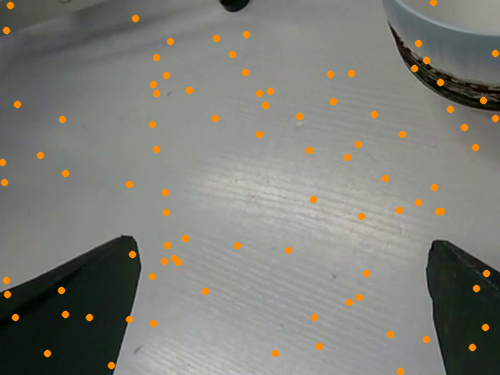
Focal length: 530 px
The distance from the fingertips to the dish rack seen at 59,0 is 30.9 centimeters.
